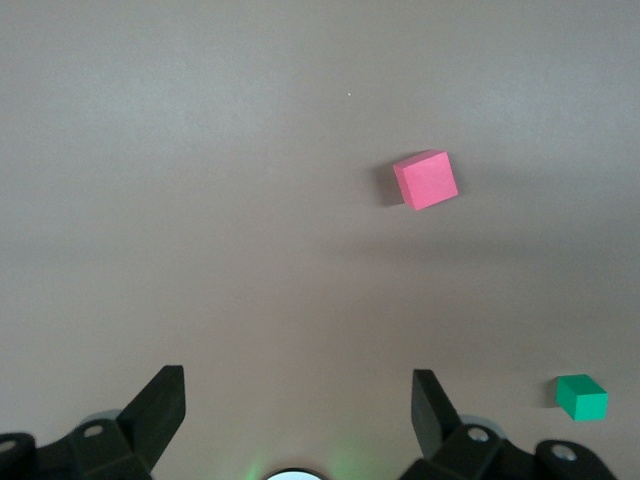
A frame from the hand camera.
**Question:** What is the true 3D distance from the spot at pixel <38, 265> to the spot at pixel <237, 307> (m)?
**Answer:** 0.30 m

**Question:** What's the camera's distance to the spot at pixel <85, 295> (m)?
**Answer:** 0.59 m

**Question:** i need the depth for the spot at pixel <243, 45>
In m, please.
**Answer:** 0.50 m

